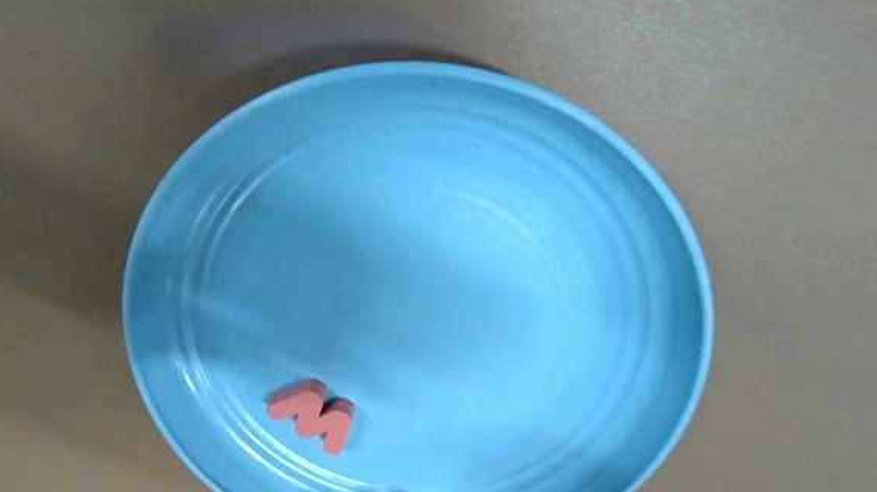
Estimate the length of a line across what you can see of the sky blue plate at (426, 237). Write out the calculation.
Real span ≈ 19.0 cm
Edge pixels: (134, 238), (708, 367)
Span in the image = √((708 - 134)² + (367 - 238)²) = 588 px
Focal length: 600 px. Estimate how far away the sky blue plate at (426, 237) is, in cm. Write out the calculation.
Depth = focal length × real span / span in the image = 600 × 19.0 / 588 = 19.4 cm
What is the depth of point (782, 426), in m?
0.231
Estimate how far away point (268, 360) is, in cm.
22.9
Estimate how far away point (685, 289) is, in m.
0.189
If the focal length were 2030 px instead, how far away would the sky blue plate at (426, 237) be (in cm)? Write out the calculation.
Depth = focal length × real span / span in the image = 2030 × 19.0 / 588 = 65.6 cm
